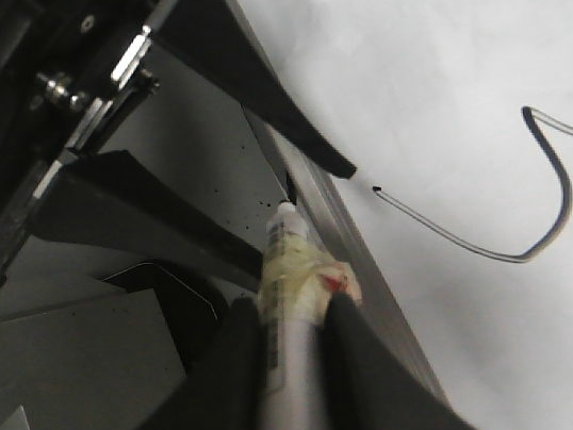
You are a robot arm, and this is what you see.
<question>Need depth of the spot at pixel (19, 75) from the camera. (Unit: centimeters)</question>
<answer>Close to 13.1 cm.</answer>
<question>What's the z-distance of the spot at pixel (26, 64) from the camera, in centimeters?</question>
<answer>Roughly 13.0 cm.</answer>
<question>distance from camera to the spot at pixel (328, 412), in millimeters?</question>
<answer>The depth is 83 mm.</answer>
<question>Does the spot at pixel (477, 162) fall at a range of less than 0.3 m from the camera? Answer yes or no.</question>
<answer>yes</answer>
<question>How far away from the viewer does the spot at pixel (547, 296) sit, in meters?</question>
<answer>0.200 m, roughly.</answer>
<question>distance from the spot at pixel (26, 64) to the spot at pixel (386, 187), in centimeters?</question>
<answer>~15.9 cm</answer>
